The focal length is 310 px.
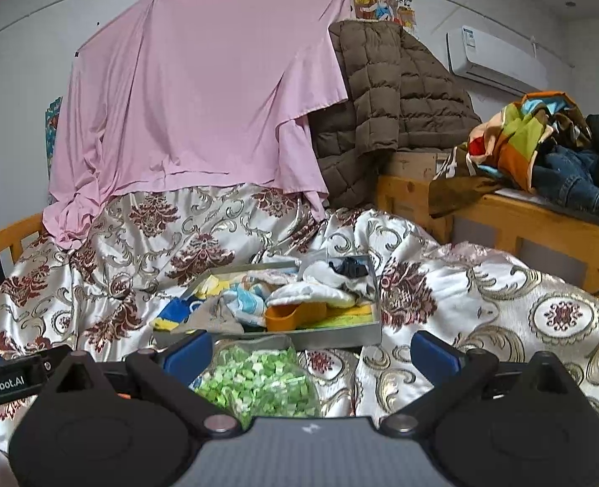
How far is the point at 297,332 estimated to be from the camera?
0.39 metres

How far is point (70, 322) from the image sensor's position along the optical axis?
17.44 inches

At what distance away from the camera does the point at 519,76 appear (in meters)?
1.30

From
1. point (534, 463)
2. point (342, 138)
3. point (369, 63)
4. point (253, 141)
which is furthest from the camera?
point (253, 141)

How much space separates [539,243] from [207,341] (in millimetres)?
479

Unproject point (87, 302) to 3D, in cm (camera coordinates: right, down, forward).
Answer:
(-45.8, 12.0, 54.6)

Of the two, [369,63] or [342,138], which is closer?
[369,63]

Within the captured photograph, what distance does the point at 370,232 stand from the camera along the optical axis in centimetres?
65.7

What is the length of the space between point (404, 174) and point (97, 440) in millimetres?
830

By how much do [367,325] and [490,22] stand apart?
215.8 centimetres

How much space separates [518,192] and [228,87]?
1082mm

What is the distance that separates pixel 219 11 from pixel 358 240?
1.16m

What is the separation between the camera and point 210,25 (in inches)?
40.90

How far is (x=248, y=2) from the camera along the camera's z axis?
1.05 meters

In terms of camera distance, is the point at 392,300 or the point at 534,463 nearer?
the point at 534,463

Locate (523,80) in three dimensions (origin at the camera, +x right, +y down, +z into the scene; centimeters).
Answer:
(133.8, -101.2, 131.4)

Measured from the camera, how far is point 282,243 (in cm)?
79.5

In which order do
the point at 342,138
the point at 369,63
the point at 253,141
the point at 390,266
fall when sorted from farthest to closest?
the point at 253,141 > the point at 342,138 > the point at 369,63 > the point at 390,266

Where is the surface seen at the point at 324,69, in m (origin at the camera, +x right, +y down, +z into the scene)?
(0.075, -0.550, 0.868)

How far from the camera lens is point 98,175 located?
1.01 meters

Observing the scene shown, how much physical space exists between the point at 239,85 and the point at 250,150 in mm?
283

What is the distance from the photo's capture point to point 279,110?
950 millimetres

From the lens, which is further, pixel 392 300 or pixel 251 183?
pixel 251 183
